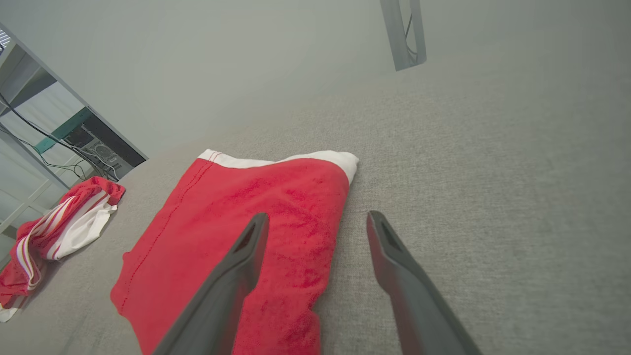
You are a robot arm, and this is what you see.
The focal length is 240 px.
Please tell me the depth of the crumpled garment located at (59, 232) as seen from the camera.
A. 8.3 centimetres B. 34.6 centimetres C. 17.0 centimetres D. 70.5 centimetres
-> B
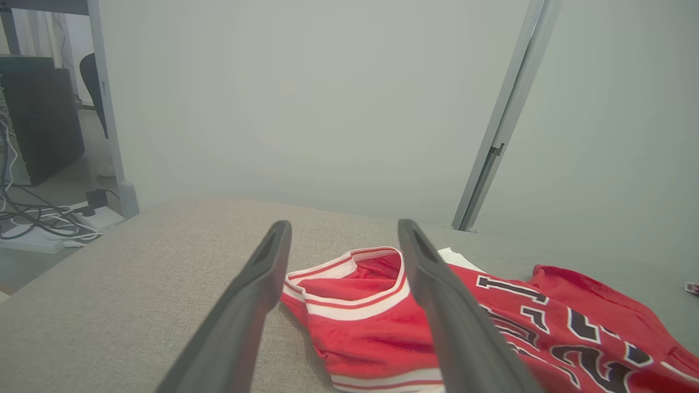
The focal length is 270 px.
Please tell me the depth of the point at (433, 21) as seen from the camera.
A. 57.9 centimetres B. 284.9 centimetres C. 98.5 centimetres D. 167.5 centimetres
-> A
